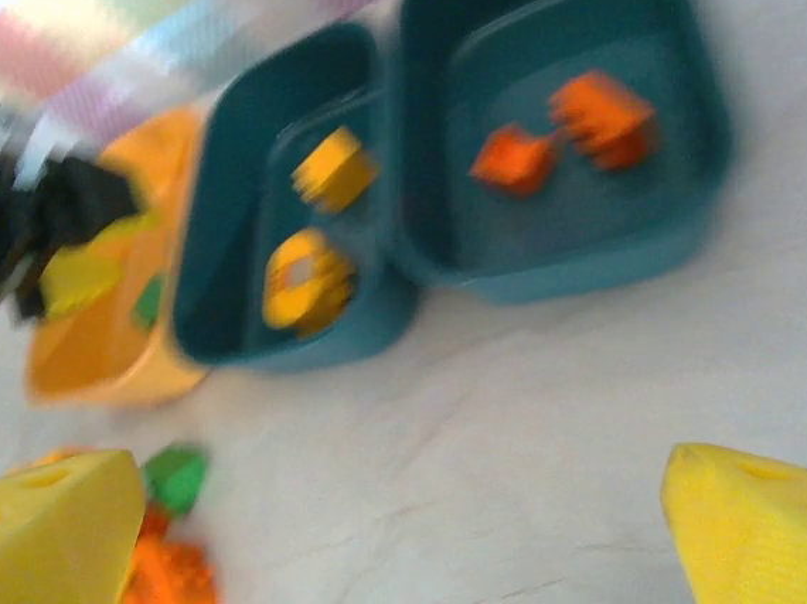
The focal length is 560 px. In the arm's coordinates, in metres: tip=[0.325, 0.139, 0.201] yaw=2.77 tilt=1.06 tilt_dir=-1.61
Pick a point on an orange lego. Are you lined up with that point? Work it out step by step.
Orange lego: at (613, 123)
Going straight down, the gripper lands at: (622, 535)
Gap right in the image ≈ 0.040 m
Gap up in the image ≈ 0.185 m
Image right, in the arm's axes = (cos(yaw), sin(yaw)) = (cos(2.77), sin(2.77)) = (-0.932, 0.363)
Image up, in the arm's axes = (-sin(yaw), cos(yaw)) = (-0.363, -0.932)
Move = gap right × image right + gap up × image up = 0.040 × (-0.932, 0.363) + 0.185 × (-0.363, -0.932) = (-0.104, -0.158) m
Goal = tip + move = (0.325, 0.139) + (-0.104, -0.158) = (0.221, -0.019) m
Distance to move = √((-0.104)² + (-0.158)²) = 0.189 m
Lined up (within 0.02 m)? 0.189 ≥ 0.02, so no
